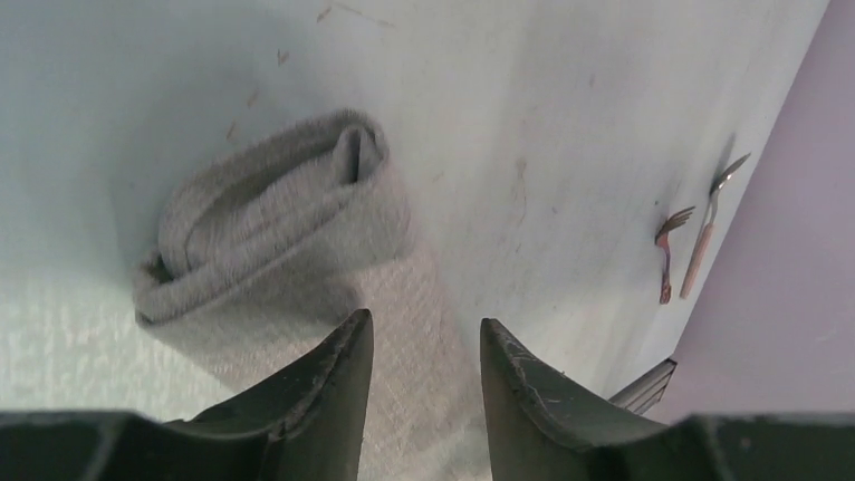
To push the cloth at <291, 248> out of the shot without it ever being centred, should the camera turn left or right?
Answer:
right
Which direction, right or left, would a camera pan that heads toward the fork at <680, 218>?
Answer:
right
